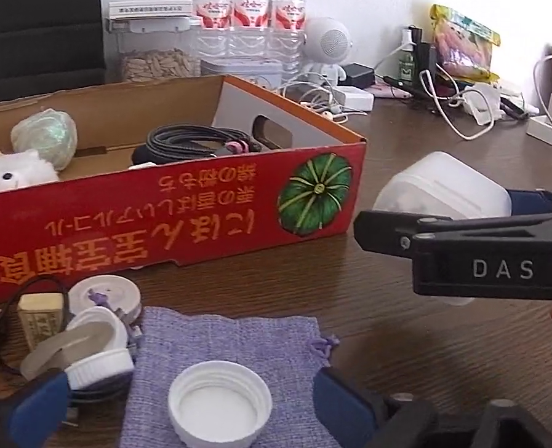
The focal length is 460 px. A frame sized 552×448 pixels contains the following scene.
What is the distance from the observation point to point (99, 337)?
0.18m

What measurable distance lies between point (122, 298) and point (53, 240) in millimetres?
48

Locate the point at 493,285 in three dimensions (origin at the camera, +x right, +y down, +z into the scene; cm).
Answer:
(7.0, 1.8, 13.5)

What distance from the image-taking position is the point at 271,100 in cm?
39.9

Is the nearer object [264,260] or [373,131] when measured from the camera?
[264,260]

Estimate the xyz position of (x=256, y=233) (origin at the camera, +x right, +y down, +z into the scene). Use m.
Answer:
(-0.012, 0.006, 0.292)

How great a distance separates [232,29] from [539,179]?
18.75 inches

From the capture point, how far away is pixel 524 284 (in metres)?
0.13

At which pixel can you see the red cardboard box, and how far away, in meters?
(103, 232), 0.235 meters

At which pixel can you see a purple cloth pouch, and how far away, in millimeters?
(226,343), 215 millimeters

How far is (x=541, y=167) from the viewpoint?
1.888 feet

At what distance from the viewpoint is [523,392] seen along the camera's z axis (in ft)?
0.70

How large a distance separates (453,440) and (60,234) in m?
0.21

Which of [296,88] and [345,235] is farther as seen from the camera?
[296,88]

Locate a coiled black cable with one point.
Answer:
[196,140]

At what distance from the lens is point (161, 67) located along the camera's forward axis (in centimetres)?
56.2

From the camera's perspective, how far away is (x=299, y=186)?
29.0cm

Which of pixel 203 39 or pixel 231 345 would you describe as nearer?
pixel 231 345

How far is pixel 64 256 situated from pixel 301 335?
0.13m

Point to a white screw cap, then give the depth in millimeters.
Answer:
[220, 405], 175 millimeters

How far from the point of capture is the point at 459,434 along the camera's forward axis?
3.44 inches
